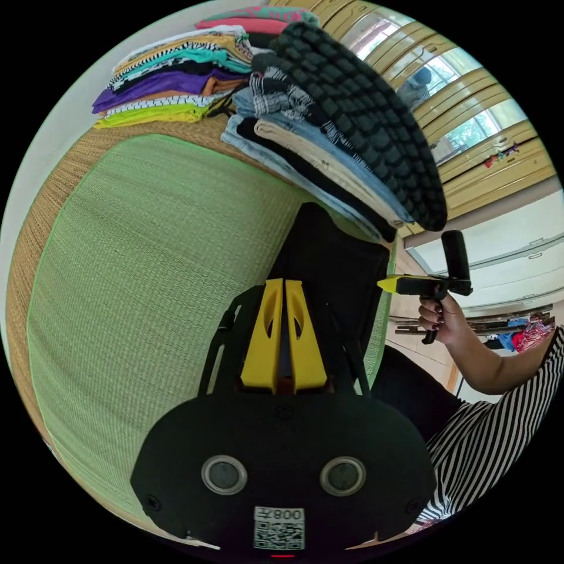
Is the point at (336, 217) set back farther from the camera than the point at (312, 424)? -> Yes.
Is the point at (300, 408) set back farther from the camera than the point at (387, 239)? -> No.
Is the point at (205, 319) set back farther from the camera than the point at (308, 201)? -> No.
